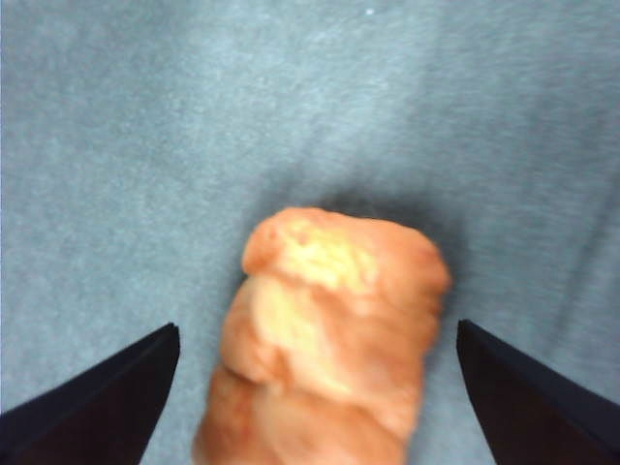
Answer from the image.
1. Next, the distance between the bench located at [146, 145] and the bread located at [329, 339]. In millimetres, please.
Best guess: 102mm.
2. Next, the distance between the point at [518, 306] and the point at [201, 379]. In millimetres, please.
Best guess: 107mm.
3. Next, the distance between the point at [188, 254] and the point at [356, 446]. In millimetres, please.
Best guess: 86mm.
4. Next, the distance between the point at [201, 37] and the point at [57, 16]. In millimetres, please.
Best guess: 59mm.
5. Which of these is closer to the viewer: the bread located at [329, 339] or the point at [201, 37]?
The bread located at [329, 339] is closer.
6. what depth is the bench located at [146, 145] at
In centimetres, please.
About 15.8cm.
